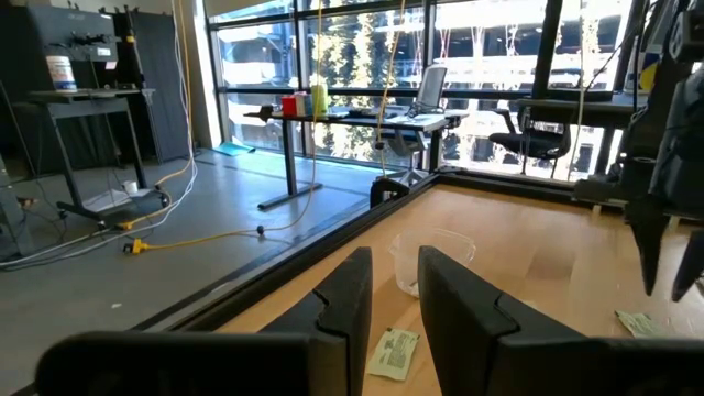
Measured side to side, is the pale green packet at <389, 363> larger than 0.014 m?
Yes
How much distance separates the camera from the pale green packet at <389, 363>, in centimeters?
Approximately 31.3 cm
